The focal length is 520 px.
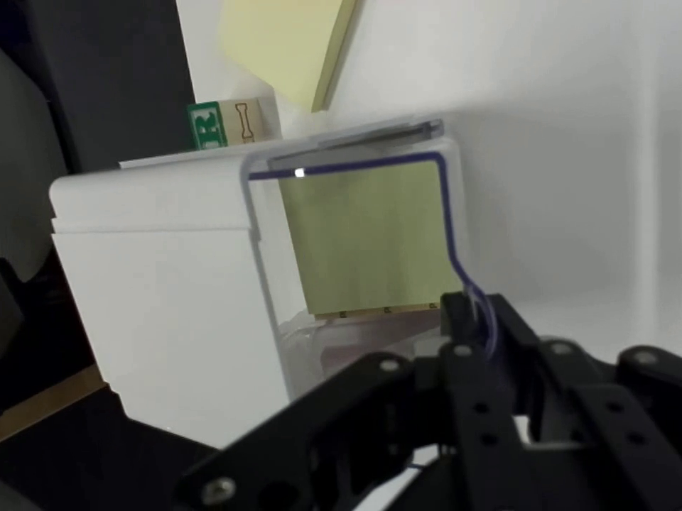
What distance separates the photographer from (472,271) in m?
0.26

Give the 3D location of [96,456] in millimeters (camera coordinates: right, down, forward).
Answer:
(-1063, 884, 2386)

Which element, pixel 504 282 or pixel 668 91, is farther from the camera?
pixel 504 282

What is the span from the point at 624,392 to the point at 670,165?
0.14 meters

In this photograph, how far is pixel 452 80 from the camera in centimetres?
24.1

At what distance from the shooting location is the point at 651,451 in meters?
0.08

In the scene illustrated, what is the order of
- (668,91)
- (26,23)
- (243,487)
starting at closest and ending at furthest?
1. (243,487)
2. (668,91)
3. (26,23)

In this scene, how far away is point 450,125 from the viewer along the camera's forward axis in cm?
24.8

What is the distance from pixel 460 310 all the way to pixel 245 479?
0.08m

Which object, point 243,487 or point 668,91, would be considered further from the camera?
point 668,91

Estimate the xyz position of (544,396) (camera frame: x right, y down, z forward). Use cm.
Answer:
(4.4, 3.1, 10.9)

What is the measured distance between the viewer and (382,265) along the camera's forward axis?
0.739 ft

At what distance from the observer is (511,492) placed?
7.3 centimetres

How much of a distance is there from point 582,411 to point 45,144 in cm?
103.7

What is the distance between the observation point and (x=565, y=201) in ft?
0.74

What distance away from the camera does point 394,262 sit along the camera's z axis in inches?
8.77

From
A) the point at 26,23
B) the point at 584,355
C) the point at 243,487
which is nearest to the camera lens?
the point at 243,487

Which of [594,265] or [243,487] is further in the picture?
[594,265]

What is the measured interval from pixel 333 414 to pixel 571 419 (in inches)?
1.78

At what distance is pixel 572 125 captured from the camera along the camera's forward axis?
21.4 centimetres

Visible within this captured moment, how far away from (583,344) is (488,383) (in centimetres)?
16.0

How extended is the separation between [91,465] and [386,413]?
9.013 feet

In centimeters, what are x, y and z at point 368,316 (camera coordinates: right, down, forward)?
(1.2, 2.7, 23.3)
